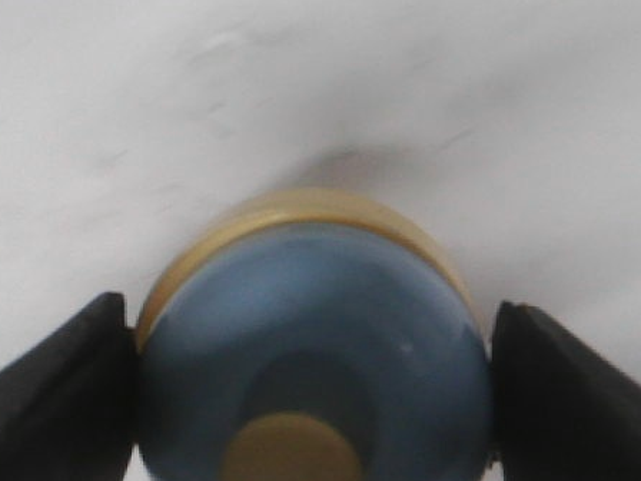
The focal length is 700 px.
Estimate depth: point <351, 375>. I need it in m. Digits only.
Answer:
0.095
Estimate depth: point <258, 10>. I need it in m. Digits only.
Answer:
0.177
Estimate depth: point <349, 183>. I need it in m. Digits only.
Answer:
0.181
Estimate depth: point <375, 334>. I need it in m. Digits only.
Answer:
0.096
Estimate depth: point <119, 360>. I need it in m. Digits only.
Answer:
0.105
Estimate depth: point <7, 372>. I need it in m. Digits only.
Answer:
0.089
